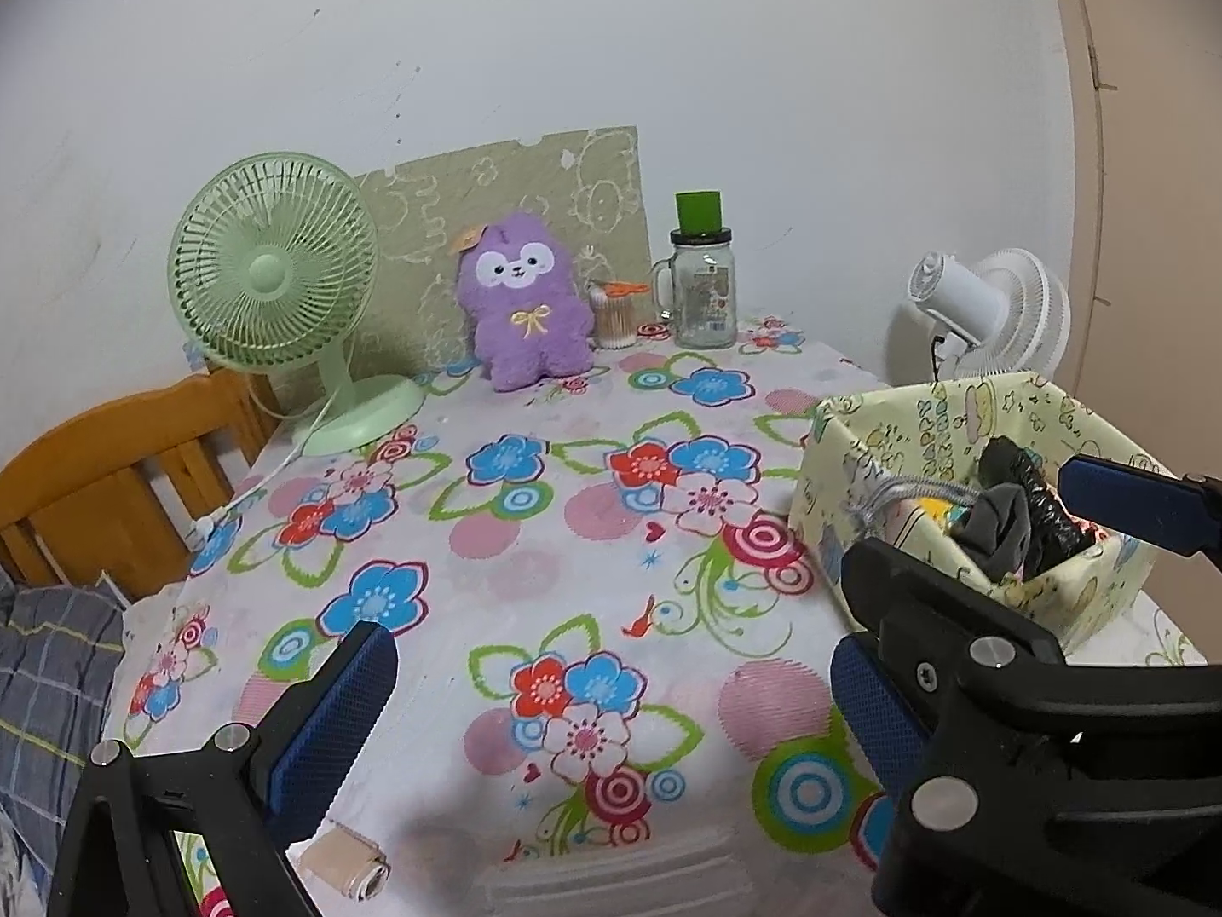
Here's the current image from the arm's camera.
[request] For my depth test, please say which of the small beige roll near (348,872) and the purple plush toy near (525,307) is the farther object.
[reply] purple plush toy
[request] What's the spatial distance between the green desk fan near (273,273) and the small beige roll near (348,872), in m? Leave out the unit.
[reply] 0.448
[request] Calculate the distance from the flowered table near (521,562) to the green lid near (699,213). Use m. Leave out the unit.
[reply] 0.433
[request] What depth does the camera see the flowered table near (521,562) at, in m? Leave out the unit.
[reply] 0.340
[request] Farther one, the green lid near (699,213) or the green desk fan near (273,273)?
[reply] green lid
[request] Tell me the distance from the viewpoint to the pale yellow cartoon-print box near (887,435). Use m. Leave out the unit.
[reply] 0.275
